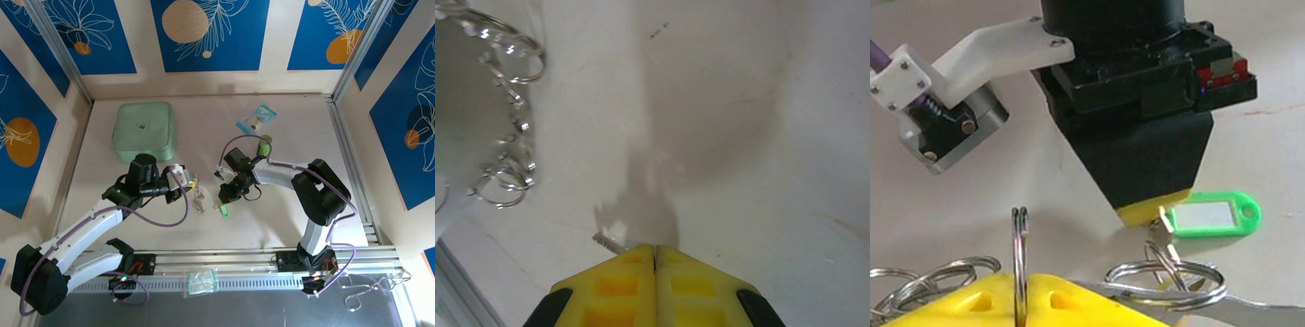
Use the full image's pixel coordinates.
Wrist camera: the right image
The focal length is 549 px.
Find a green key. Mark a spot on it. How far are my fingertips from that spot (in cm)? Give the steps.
Where the fingertips would meet: pixel (1023, 305), depth ≈ 9.4 cm
Green key: pixel (1211, 215), depth ≈ 26.8 cm
Ahead = object depth - fingertip depth = 26.8 - 9.4 = 17.4 cm
Right of the fingertips ≈ 9.6 cm
Down from the fingertips ≈ 2.1 cm
Distance = √(ahead² + right² + down²) = √(17.4² + 9.6² + 2.1²) = 20.0 cm
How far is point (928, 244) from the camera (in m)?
0.296
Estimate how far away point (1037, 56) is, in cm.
20.3
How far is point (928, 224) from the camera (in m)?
0.302
